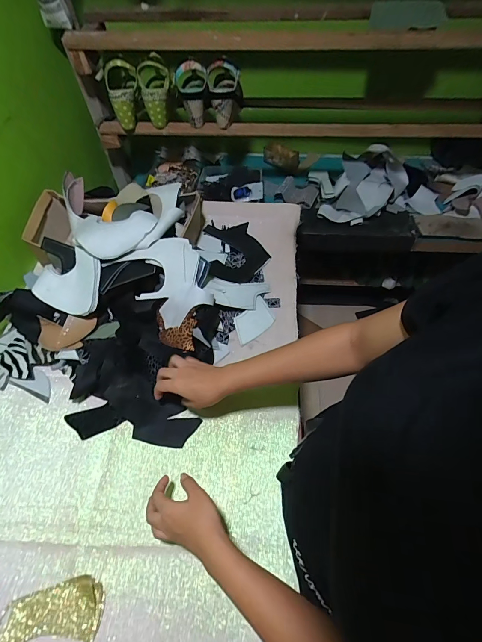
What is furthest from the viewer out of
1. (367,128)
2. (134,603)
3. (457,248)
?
(457,248)

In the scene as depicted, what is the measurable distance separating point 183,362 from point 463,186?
44.50 inches

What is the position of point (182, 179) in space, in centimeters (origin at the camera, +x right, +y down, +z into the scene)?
(-19.0, -46.0, 107.9)

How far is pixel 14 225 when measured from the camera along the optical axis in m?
0.725

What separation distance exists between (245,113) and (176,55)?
11.56 inches

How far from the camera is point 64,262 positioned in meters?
0.664

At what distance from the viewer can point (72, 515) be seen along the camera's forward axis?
0.515 m

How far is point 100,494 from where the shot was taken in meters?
0.531

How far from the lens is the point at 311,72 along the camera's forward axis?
101.7cm

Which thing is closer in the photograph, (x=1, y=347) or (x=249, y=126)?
(x=1, y=347)

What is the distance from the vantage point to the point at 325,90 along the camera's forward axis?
1.109 m

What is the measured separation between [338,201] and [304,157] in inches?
12.44

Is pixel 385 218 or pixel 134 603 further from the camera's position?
pixel 385 218

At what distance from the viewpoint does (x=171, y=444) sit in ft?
1.859

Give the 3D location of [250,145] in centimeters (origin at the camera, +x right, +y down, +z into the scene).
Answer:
(3.5, -64.8, 122.2)

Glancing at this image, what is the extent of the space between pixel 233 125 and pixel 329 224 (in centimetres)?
40.3

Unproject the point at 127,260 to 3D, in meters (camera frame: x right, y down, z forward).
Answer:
(-0.213, -0.115, 0.626)

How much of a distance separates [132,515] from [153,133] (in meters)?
0.916

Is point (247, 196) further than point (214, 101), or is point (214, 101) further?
point (247, 196)

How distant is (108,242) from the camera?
0.619 meters

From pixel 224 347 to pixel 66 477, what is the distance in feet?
1.143

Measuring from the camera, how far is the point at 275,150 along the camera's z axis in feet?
4.075

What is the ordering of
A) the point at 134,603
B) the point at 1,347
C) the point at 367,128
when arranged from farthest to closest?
the point at 367,128
the point at 1,347
the point at 134,603
